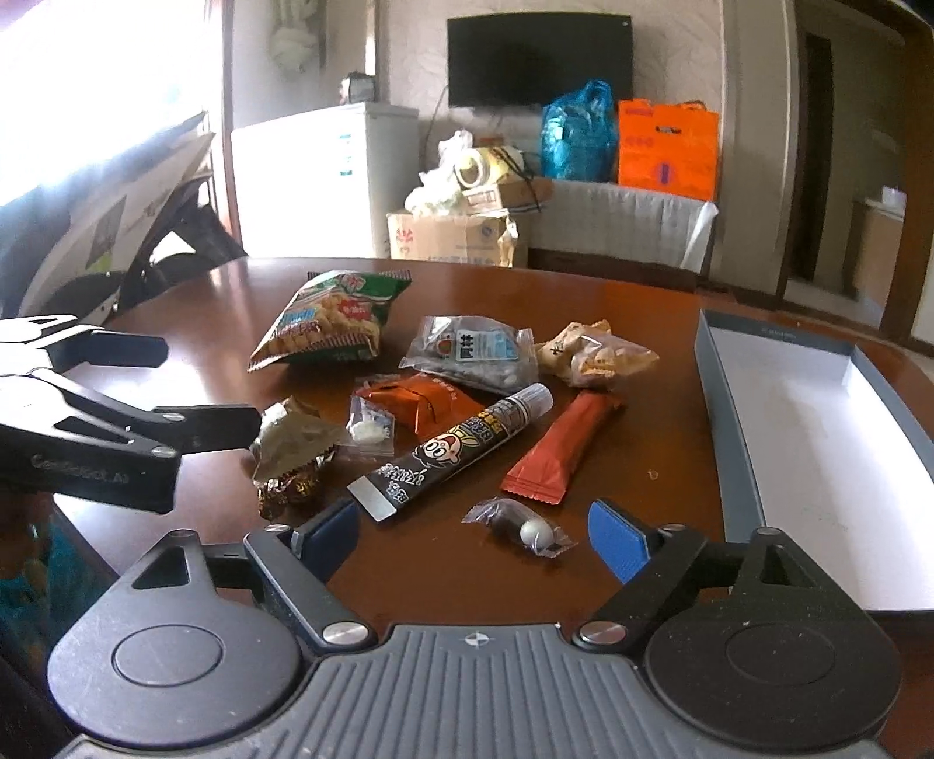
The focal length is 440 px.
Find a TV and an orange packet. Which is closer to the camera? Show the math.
TV: pixel (504, 59), depth ≈ 165.5 cm
Orange packet: pixel (423, 404), depth ≈ 25.3 cm
Comparison: 25.3 < 165.5
Closer to the camera: orange packet
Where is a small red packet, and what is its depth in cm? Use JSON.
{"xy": [543, 473], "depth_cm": 21.8}
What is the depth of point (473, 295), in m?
0.486
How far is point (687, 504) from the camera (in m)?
0.206
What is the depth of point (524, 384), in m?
0.297
